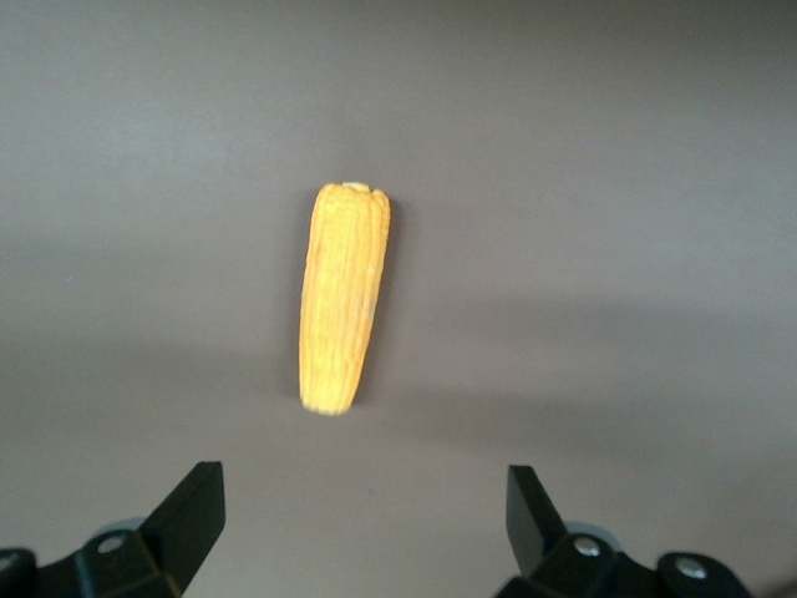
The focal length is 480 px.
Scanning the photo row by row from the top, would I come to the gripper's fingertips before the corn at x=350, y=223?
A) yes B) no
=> B) no
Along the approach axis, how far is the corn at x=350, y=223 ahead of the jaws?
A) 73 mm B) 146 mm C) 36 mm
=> B) 146 mm
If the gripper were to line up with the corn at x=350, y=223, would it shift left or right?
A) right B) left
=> B) left
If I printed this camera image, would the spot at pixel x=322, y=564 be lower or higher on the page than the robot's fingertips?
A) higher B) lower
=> B) lower
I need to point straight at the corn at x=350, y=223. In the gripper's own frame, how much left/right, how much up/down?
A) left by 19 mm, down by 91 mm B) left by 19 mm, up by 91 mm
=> B) left by 19 mm, up by 91 mm
